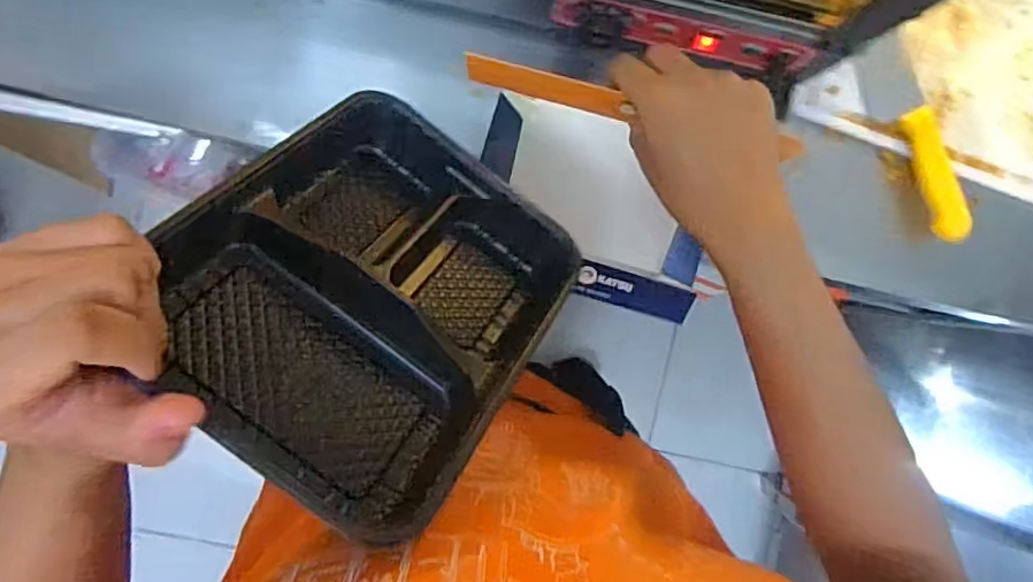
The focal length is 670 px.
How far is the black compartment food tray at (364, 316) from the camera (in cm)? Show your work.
Endpoints: (150, 231), (464, 469)
Physical size ≈ 20.1 cm
Apparent size = √((464 − 150)² + (469 − 231)²) = 394 px
Distance = focal length × physical size / apparent size = 670 × 20.1 / 394 = 34.2 cm
